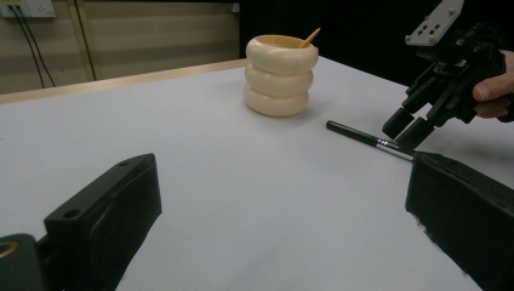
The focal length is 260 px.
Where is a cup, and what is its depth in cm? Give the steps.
Location: (279, 76)
Edges: (245, 73), (312, 77)
Size in the image = sqrt((312 - 245)**2 + (77 - 73)**2) = 67 px
Actual size ~ 9.7 cm
Depth = focal length * actual size / size in the image = 260 * 9.7 / 67 = 37.6 cm
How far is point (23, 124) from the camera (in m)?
0.313
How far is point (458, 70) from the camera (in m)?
0.292
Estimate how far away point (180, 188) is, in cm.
25.1
